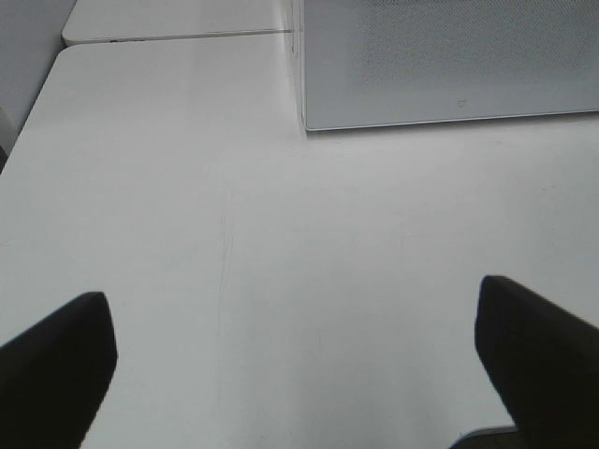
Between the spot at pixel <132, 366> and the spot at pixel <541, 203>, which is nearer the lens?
Depth-wise, of the spot at pixel <541, 203> and the spot at pixel <132, 366>, the nearer is the spot at pixel <132, 366>.
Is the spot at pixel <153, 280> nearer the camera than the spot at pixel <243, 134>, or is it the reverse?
Looking at the spot at pixel <153, 280> and the spot at pixel <243, 134>, what sits nearer the lens is the spot at pixel <153, 280>.
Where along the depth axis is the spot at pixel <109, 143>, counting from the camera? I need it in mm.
The camera is separated from the spot at pixel <109, 143> by 549 mm.
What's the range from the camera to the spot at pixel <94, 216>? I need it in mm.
The spot at pixel <94, 216> appears at a camera distance of 477 mm.
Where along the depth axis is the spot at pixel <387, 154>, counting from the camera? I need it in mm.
The depth at the spot at pixel <387, 154> is 518 mm.
